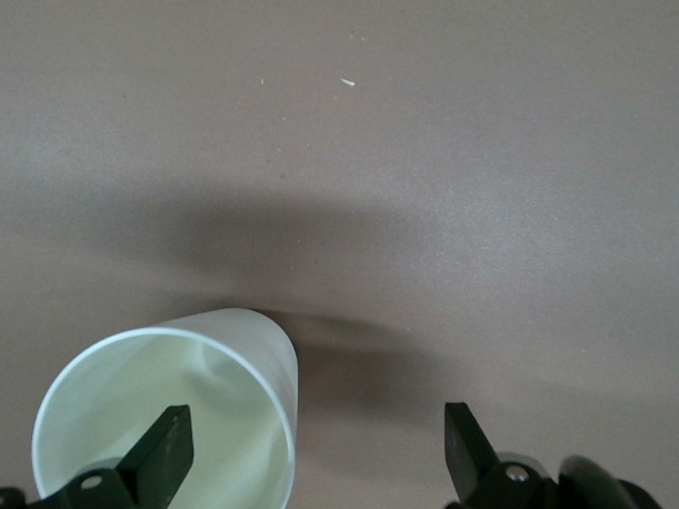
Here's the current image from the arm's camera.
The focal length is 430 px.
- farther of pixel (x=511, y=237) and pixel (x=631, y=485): pixel (x=511, y=237)
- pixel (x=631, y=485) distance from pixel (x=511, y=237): 11.7 cm
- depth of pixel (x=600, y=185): 19.2 cm
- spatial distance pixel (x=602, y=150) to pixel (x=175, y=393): 22.7 cm
